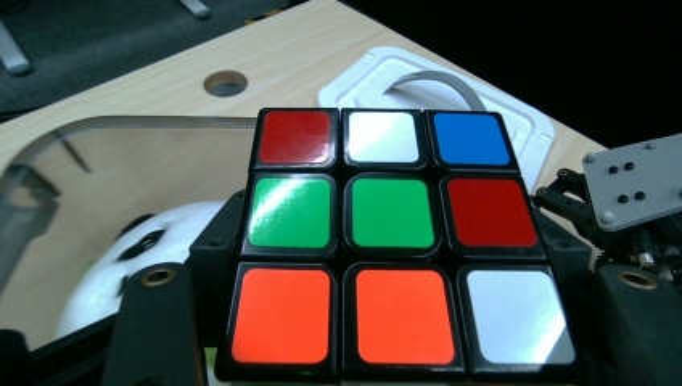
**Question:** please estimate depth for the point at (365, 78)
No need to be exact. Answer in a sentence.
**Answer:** The point at (365, 78) has a depth from the camera of 42 centimeters.

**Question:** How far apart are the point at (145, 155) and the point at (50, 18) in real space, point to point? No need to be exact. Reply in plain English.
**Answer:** Straight-line distance, the point at (145, 155) to the point at (50, 18): 192 centimeters.

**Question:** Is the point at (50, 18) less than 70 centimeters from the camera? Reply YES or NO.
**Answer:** NO

